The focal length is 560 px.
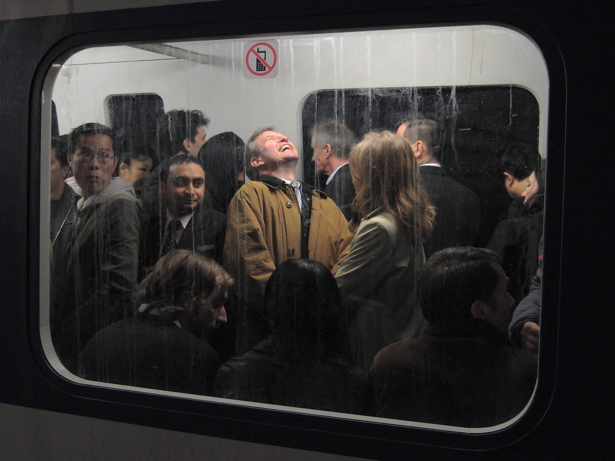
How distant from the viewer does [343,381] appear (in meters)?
1.46

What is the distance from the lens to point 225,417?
4.99 feet

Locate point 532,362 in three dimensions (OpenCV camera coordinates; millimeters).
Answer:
(528, 310, 1296)

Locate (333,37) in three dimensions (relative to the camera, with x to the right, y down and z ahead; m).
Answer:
(0.07, -0.49, 1.40)

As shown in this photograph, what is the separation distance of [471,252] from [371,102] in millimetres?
442

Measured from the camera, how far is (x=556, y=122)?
48.1 inches

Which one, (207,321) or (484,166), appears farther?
(207,321)

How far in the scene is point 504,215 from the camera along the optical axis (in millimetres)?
1303

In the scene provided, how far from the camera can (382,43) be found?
1.36m

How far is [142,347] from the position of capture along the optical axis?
5.45 ft

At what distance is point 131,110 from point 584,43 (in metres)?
1.19

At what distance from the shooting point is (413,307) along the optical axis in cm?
139

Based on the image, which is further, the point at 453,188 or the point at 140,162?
the point at 140,162

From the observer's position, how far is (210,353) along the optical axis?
1599mm

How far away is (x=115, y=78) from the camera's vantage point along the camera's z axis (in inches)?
64.4

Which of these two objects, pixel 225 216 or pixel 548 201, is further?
pixel 225 216

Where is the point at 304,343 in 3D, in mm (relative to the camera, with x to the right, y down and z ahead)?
(-8, 305, 1493)

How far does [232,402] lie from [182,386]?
18 centimetres

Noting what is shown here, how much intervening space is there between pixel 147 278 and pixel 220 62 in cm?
66

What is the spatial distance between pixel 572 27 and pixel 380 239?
64cm

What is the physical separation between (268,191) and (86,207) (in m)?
0.61
